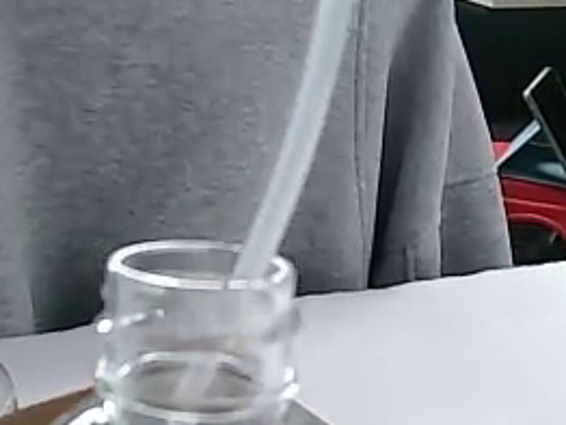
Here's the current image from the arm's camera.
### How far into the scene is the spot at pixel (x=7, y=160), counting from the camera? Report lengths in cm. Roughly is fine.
I'd say 50 cm.

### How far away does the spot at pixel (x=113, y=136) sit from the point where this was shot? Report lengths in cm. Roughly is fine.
Approximately 52 cm.

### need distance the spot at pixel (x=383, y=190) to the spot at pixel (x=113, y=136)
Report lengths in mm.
Somewhere around 193 mm.

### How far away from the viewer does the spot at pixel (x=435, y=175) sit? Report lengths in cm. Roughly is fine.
Approximately 63 cm.

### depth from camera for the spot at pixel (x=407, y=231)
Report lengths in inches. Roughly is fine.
It's roughly 25 in from the lens.

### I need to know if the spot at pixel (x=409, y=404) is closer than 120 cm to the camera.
yes

